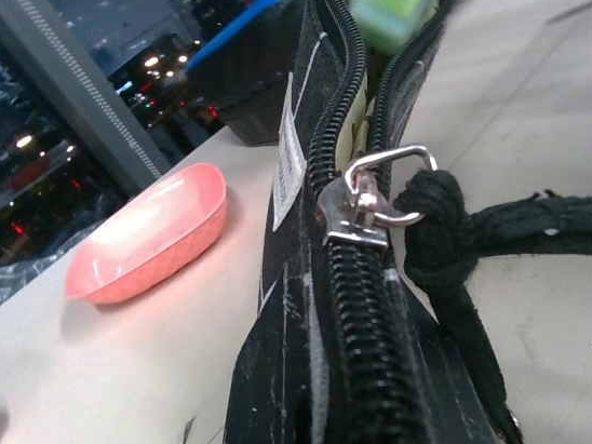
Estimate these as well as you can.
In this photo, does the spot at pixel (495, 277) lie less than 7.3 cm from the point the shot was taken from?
No.
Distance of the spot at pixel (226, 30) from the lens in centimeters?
Approx. 42.9 cm.
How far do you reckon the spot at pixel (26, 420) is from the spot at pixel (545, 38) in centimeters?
Approx. 48.1 cm.
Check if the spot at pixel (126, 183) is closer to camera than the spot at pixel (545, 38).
No.
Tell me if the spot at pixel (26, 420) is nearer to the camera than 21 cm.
No.
